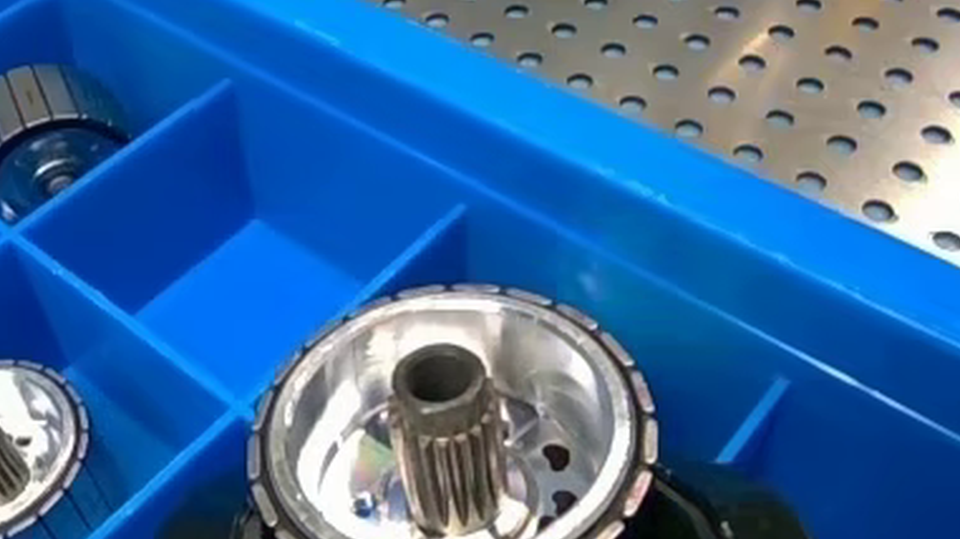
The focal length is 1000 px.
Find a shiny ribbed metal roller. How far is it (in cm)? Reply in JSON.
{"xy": [452, 452], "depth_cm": 9.0}
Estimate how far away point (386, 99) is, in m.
0.153
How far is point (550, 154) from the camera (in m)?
0.134
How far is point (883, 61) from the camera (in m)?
0.259
